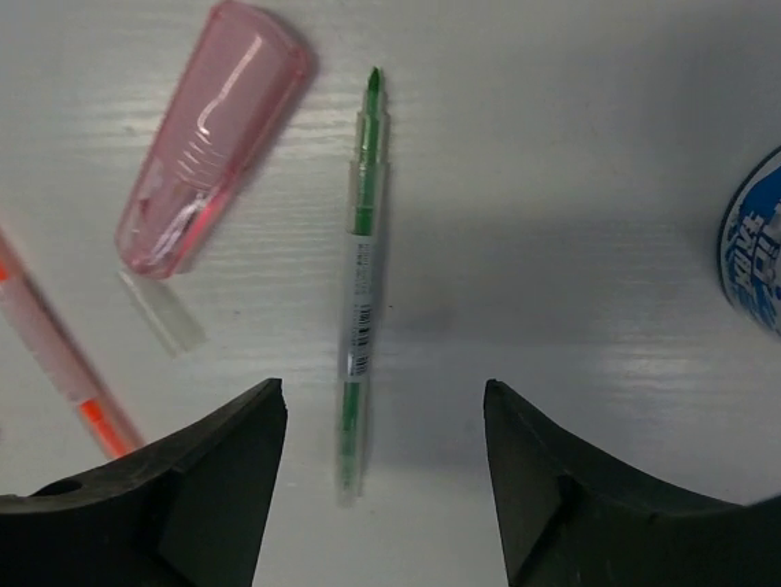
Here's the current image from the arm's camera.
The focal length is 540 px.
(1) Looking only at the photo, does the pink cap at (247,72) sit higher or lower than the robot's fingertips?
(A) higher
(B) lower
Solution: (A) higher
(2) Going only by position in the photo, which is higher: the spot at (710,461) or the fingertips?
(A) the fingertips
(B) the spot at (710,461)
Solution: (A) the fingertips
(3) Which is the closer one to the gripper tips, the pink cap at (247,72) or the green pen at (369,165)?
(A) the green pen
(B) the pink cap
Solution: (A) the green pen
